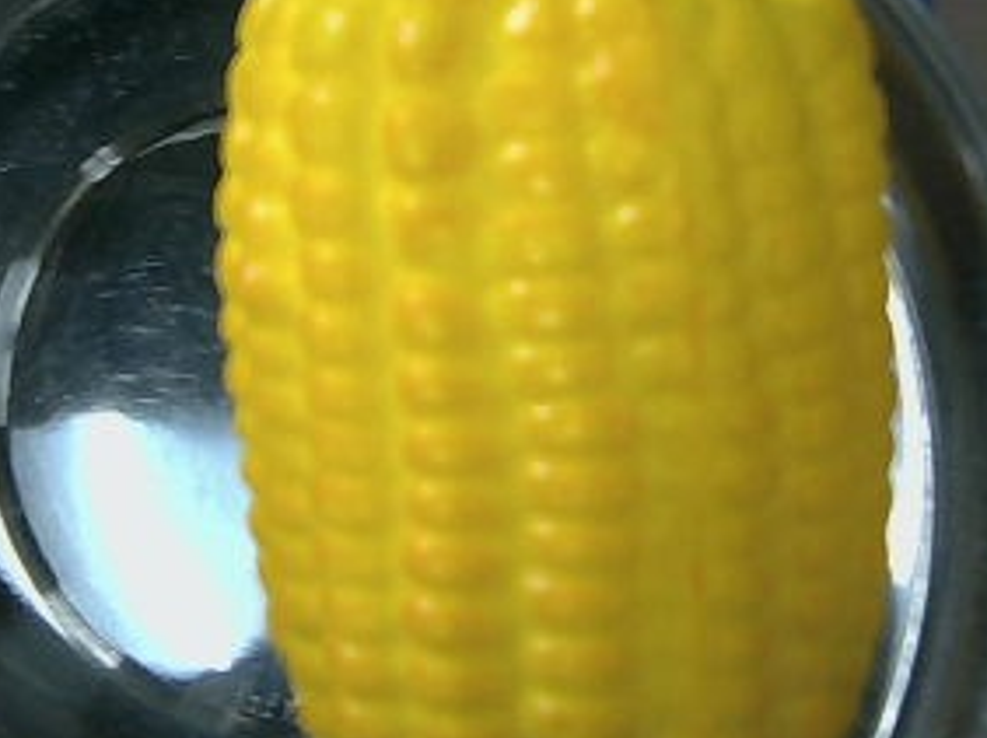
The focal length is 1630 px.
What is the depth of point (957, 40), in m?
0.356
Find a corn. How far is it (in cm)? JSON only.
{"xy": [547, 435], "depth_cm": 11.4}
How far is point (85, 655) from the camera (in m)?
0.326
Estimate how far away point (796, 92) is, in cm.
12.0
